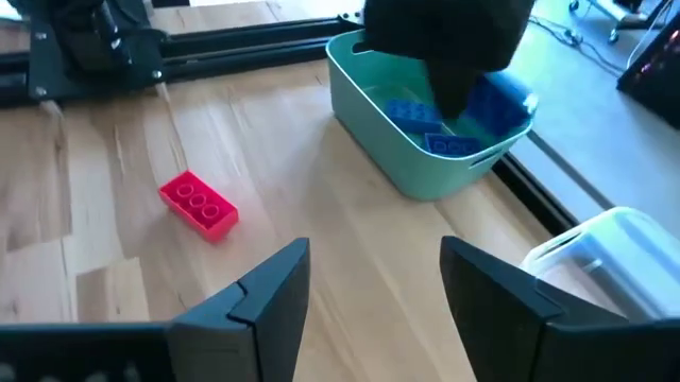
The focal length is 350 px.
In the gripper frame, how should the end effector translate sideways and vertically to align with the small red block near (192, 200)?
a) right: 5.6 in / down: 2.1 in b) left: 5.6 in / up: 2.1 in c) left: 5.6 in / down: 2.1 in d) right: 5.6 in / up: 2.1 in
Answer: c) left: 5.6 in / down: 2.1 in
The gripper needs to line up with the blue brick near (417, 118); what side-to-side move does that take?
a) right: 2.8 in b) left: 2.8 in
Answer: a) right: 2.8 in
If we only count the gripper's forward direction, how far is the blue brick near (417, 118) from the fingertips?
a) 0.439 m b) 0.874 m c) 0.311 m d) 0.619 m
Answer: c) 0.311 m
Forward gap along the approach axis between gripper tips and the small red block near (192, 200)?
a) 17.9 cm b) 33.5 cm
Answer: a) 17.9 cm
